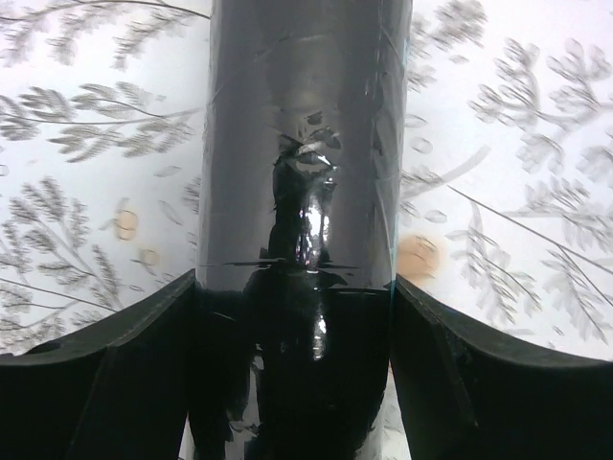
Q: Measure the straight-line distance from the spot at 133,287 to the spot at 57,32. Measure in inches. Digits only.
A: 4.9
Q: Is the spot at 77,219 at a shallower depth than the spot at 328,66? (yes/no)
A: no
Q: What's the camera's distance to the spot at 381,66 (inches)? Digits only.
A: 4.4
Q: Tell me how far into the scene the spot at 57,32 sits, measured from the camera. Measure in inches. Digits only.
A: 6.9
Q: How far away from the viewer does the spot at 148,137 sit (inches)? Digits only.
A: 6.7
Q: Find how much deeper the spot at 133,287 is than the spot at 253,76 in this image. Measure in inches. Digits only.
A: 2.5
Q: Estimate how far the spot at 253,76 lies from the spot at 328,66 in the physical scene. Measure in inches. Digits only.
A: 0.9
